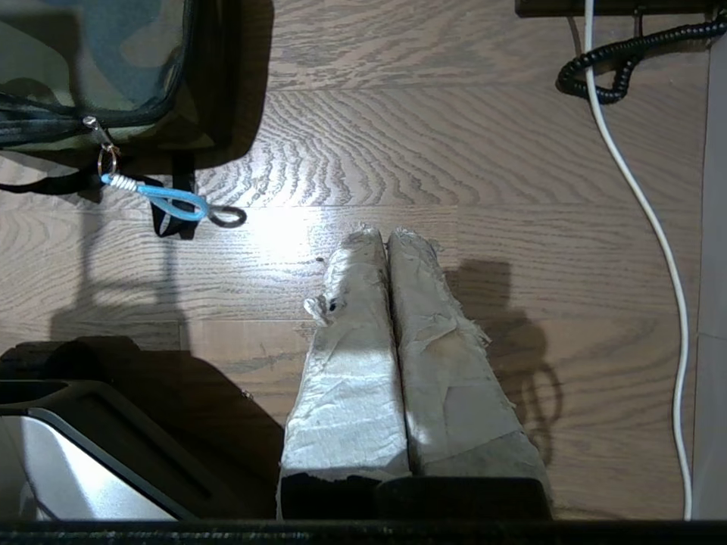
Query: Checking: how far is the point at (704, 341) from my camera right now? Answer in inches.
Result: About 22.1in.
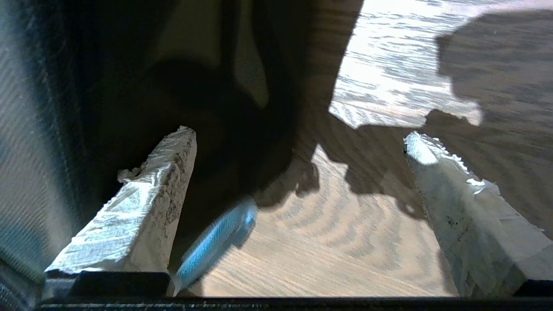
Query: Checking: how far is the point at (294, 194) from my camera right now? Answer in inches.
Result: About 10.0in.
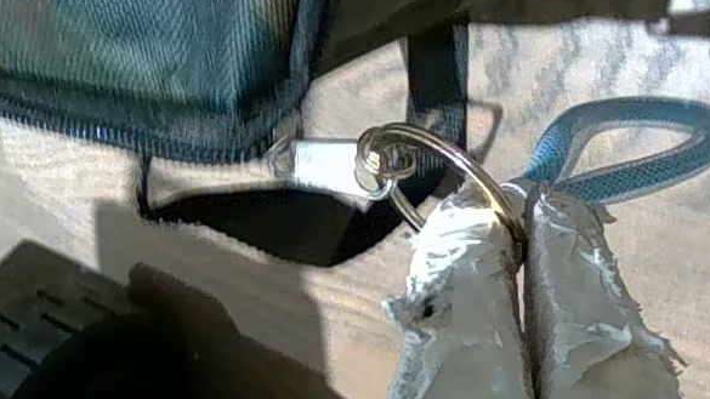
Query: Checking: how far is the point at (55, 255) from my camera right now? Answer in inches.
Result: About 21.2in.
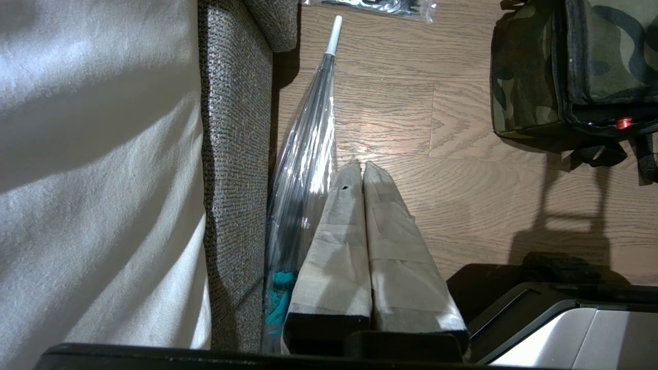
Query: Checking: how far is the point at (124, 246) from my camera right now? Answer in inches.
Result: About 6.2in.
